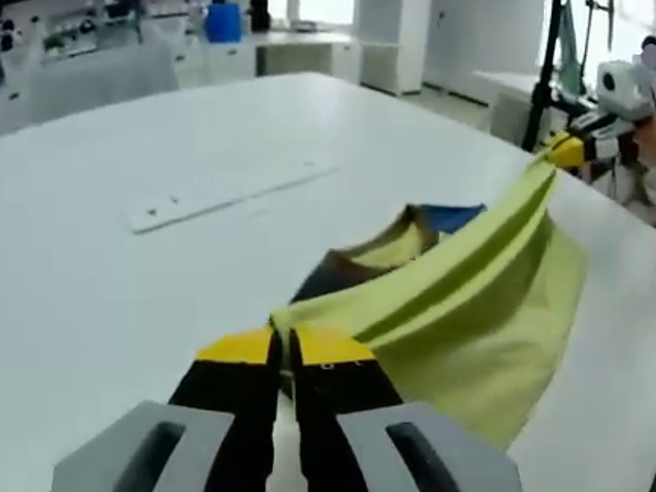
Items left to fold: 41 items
Prompt: how far away is the point @ (452, 306) from the camera in this shot
Reply in plain English.
Response: The distance between the lens and the point @ (452, 306) is 190 mm.

Prompt: Is the thin white strip @ (228, 191) nearer the camera than the white table @ (14, 276) is?
Response: no

Prompt: Depth of the surface at (455, 218) from the viewer? Reply in plain English.
Response: From the look of it, the surface at (455, 218) is 370 mm from the camera.

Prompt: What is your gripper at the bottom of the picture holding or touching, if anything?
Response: It is gripping a corner of a yellow-green cloth.

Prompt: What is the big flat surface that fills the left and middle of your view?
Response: It is a white tabletop.

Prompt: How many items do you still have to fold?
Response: There are 41 items left to fold.

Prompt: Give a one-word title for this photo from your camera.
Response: Folding

